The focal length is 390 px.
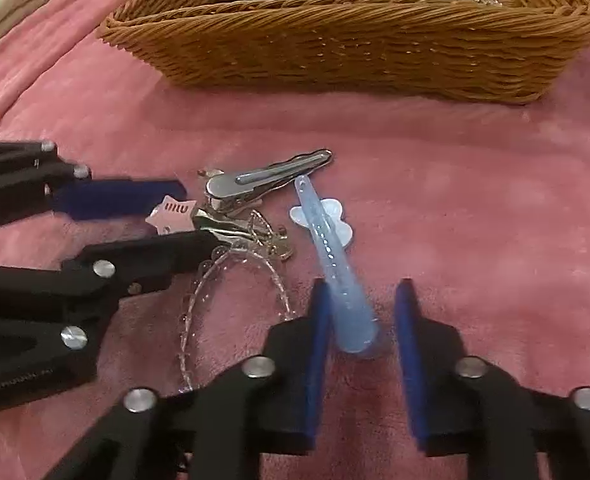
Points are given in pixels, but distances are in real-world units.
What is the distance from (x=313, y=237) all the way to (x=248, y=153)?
0.064 m

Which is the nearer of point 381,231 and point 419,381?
point 419,381

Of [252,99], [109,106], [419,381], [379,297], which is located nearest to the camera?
[419,381]

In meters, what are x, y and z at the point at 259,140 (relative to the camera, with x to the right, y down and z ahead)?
(-0.018, -0.048, 0.188)

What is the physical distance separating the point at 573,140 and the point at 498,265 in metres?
0.079

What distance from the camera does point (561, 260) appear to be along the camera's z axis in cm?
11.4

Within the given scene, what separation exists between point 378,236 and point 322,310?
48mm

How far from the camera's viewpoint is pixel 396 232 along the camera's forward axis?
0.140m

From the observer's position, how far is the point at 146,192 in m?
0.159

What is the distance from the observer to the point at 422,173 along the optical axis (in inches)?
5.94

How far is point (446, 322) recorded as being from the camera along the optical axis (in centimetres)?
11.6

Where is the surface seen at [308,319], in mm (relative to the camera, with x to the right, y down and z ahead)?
(3, 21, 100)

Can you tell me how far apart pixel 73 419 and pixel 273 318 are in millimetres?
95

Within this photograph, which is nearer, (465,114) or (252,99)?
(465,114)

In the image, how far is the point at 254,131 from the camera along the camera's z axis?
7.60 inches

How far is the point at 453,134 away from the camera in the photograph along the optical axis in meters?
0.159

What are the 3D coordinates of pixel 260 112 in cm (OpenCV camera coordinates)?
(-2.0, -6.7, 20.1)

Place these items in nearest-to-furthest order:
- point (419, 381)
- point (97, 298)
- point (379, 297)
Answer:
1. point (419, 381)
2. point (97, 298)
3. point (379, 297)

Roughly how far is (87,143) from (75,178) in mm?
112

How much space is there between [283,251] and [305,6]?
0.099 m

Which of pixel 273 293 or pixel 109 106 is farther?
pixel 109 106

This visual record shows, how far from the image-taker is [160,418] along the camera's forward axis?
7.1 centimetres

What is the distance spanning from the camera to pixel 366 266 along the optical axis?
0.444 feet
